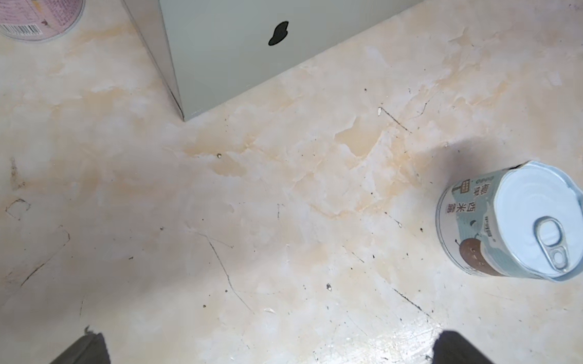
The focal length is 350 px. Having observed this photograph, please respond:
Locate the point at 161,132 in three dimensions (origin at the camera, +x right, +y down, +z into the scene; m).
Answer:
(-0.101, -0.037, 0.259)

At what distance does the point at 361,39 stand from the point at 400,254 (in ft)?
0.587

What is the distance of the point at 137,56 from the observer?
26.5cm

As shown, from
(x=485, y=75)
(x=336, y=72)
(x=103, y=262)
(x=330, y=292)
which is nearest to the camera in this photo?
(x=103, y=262)

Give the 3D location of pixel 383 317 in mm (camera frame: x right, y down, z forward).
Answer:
(68, 94, 272)

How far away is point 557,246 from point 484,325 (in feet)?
0.272

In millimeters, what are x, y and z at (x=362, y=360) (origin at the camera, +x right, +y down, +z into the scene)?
(50, 120, 263)

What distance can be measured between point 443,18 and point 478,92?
2.97 inches

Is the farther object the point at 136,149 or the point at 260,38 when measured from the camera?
the point at 136,149

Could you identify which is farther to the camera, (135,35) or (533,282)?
(533,282)

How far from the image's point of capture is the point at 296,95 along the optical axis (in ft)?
0.950

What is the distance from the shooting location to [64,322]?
0.224 m

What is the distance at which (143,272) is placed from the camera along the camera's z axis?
0.240 m

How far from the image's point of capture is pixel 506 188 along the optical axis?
0.243m

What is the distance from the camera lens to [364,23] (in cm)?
29.7

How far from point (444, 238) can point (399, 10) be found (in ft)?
0.637

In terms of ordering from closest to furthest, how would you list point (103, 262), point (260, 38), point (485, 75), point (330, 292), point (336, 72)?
point (260, 38), point (103, 262), point (330, 292), point (336, 72), point (485, 75)

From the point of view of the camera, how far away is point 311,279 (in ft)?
0.871

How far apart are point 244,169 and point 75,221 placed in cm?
12.6

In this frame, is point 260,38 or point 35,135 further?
point 35,135

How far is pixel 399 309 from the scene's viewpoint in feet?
0.906

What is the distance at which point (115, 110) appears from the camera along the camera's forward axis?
25.4cm

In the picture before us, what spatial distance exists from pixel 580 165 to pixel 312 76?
261mm
